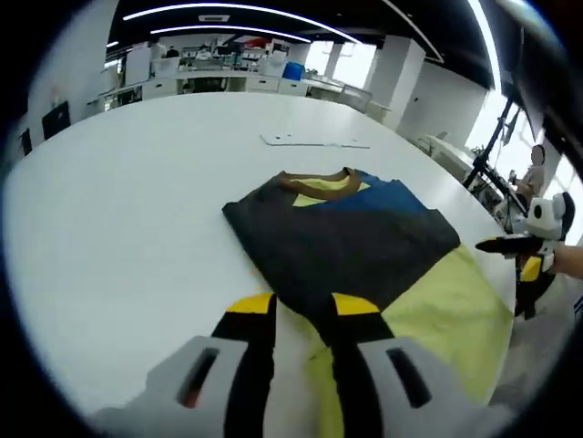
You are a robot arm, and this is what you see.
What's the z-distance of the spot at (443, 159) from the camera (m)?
~1.82 meters.
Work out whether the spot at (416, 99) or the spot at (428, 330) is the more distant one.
The spot at (416, 99).
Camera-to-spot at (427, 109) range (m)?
~3.39 meters.
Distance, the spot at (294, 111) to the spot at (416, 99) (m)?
~4.90 meters.
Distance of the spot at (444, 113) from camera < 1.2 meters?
No.
